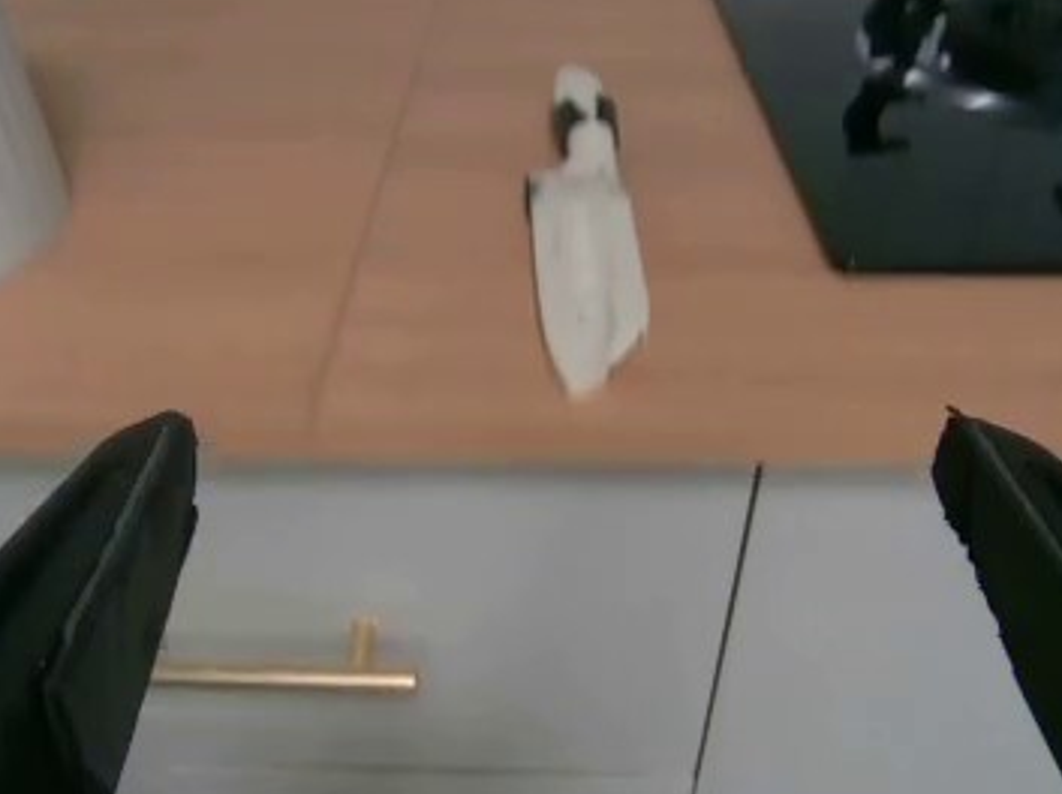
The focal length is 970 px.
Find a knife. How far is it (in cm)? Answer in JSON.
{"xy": [588, 230], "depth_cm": 39.1}
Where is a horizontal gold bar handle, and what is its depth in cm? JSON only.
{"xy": [284, 675], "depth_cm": 40.8}
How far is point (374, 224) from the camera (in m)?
0.425
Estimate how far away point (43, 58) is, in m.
0.593
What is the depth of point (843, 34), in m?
0.582
